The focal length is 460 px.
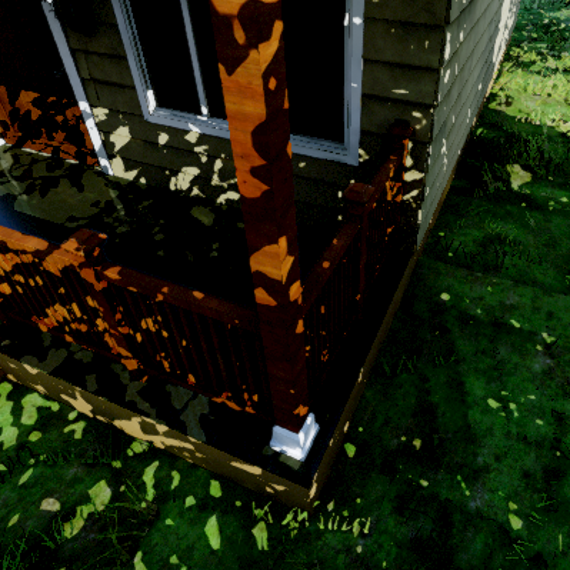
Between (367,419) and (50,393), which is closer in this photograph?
(367,419)

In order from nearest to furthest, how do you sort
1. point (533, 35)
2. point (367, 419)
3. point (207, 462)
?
point (207, 462), point (367, 419), point (533, 35)

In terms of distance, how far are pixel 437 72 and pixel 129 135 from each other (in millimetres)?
2909

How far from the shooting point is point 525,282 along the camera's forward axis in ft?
12.6

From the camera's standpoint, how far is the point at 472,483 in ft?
8.97

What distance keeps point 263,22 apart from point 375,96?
79.7 inches

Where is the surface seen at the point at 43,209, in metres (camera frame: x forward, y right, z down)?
(4.45, -2.16, -0.73)

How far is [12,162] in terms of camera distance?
5137mm

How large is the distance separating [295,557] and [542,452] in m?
1.60

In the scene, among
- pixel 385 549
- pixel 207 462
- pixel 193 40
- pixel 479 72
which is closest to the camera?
pixel 385 549

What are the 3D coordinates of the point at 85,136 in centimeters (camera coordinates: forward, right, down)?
(473, -196, -151)

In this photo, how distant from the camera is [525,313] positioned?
139 inches

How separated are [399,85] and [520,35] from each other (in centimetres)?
879

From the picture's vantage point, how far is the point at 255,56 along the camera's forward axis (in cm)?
113

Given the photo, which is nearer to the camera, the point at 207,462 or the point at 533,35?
the point at 207,462

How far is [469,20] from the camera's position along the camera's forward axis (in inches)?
120

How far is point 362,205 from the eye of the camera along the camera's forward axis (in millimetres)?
2409

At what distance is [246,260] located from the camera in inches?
147

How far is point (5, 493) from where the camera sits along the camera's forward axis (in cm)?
307

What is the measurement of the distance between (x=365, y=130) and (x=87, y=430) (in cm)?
272

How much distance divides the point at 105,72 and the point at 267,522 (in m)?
3.64

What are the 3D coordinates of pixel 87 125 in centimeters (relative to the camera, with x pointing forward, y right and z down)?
(448, -184, -155)
